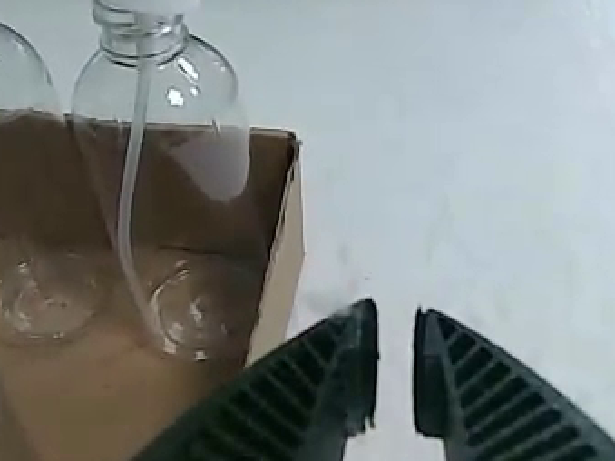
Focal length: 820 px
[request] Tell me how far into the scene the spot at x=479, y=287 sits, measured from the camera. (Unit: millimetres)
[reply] 331 mm
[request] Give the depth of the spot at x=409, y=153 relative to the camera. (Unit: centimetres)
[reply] 40.1 cm
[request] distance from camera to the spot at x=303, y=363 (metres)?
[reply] 0.125 m
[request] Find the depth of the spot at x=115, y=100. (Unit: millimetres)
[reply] 241 mm
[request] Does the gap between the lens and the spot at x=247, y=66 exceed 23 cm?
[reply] yes
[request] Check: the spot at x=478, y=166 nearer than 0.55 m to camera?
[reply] yes
